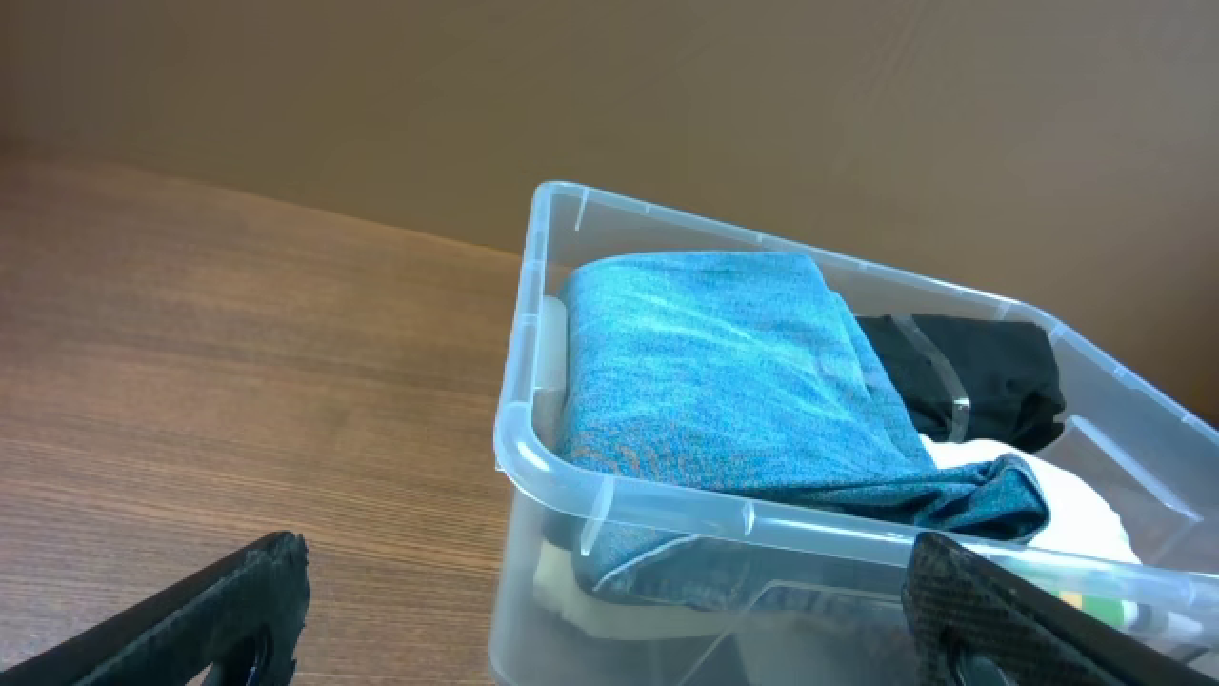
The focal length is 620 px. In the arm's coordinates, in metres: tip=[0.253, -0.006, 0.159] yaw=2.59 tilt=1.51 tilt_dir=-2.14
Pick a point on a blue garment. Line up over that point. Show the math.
Blue garment: pixel (734, 399)
Where the gripper would land: below the image
Gap right in the image ~ 0.070 m
Gap up in the image ~ 0.148 m
Image right, in the arm's axes = (cos(yaw), sin(yaw)) = (cos(2.59), sin(2.59)) = (-0.852, 0.524)
Image up, in the arm's axes = (-sin(yaw), cos(yaw)) = (-0.524, -0.852)
Move = gap right * image right + gap up * image up = 0.070 * (-0.852, 0.524) + 0.148 * (-0.524, -0.852) = (-0.137, -0.089) m
New position = tip + move = (0.253, -0.006) + (-0.137, -0.089) = (0.116, -0.095) m
Distance to move = sqrt((-0.137)**2 + (-0.089)**2) = 0.163 m
Already lined up (within 0.02 m)? 0.163 >= 0.02, so no
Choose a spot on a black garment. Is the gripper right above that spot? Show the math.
Black garment: pixel (997, 353)
Where the gripper would land: below the image
Gap right in the image ~ 0.271 m
Gap up in the image ~ 0.275 m
Image right, in the arm's axes = (cos(yaw), sin(yaw)) = (cos(2.59), sin(2.59)) = (-0.852, 0.524)
Image up, in the arm's axes = (-sin(yaw), cos(yaw)) = (-0.524, -0.852)
Move = gap right * image right + gap up * image up = 0.271 * (-0.852, 0.524) + 0.275 * (-0.524, -0.852) = (-0.375, -0.092) m
New position = tip + move = (0.253, -0.006) + (-0.375, -0.092) = (-0.122, -0.098) m
Distance to move = sqrt((-0.375)**2 + (-0.092)**2) = 0.386 m
Lined up (within 0.02 m)? 0.386 >= 0.02, so no
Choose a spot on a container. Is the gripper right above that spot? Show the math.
Container: pixel (1139, 448)
Where the gripper would land: below the image
Gap right in the image ~ 0.342 m
Gap up in the image ~ 0.219 m
Image right, in the arm's axes = (cos(yaw), sin(yaw)) = (cos(2.59), sin(2.59)) = (-0.852, 0.524)
Image up, in the arm's axes = (-sin(yaw), cos(yaw)) = (-0.524, -0.852)
Move = gap right * image right + gap up * image up = 0.342 * (-0.852, 0.524) + 0.219 * (-0.524, -0.852) = (-0.406, -0.007) m
New position = tip + move = (0.253, -0.006) + (-0.406, -0.007) = (-0.153, -0.013) m
Distance to move = sqrt((-0.406)**2 + (-0.007)**2) = 0.406 m
Lined up (within 0.02 m)? 0.406 >= 0.02, so no
